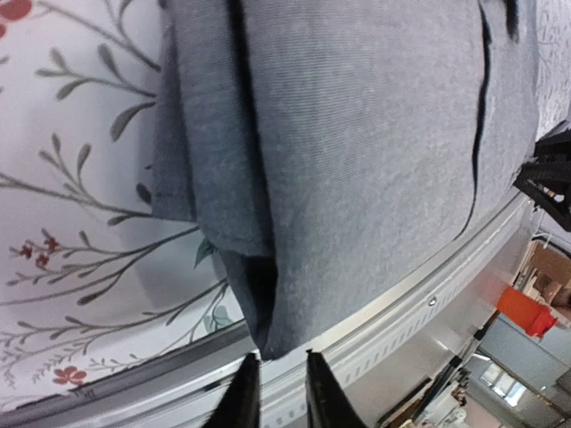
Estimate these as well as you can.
Question: Does the camera see pixel (355, 290) from a shorter distance than pixel (282, 97)?
(A) Yes
(B) No
Answer: B

Question: Pixel (116, 170) is how far from pixel (375, 106)?
(A) 6.8 centimeters
(B) 11.6 centimeters
(C) 19.8 centimeters
(D) 4.0 centimeters
Answer: A

Question: Which one is more in the foreground, pixel (375, 106) or pixel (319, 348)?
(A) pixel (319, 348)
(B) pixel (375, 106)
Answer: B

Question: how far away is pixel (458, 367) from the camera in this shot
(A) 26.3 centimeters
(B) 57.0 centimeters
(C) 123.5 centimeters
Answer: B

Question: What's the camera's distance to pixel (262, 316)?
(A) 16.9 centimeters
(B) 9.2 centimeters
Answer: B

Question: Measure the straight-line distance from pixel (282, 97) to pixel (262, 316).
(A) 3.5 centimeters
(B) 6.7 centimeters
Answer: B

Question: What distance is pixel (116, 170) from the camera at?
(A) 7.5 centimeters
(B) 0.8 centimeters
(C) 1.7 centimeters
(D) 3.5 centimeters
Answer: A

